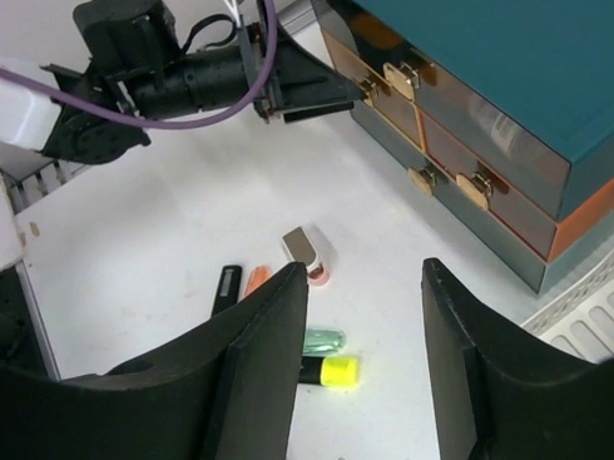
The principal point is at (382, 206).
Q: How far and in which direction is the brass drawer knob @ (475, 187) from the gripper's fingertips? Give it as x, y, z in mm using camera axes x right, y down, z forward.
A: (84, -35, 268)
